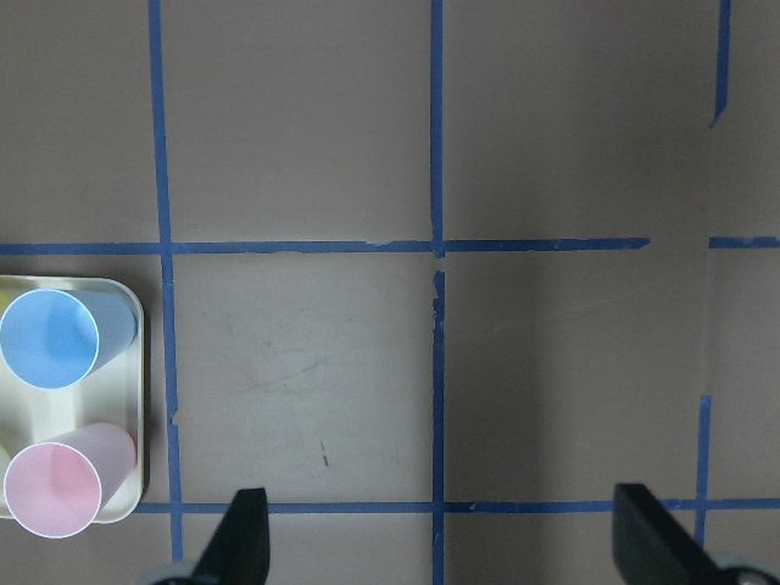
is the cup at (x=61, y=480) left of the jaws yes
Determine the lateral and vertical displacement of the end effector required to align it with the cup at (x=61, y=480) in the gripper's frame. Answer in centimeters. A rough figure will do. 30 to the left / 14 down
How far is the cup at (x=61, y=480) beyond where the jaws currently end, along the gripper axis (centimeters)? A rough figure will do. 30
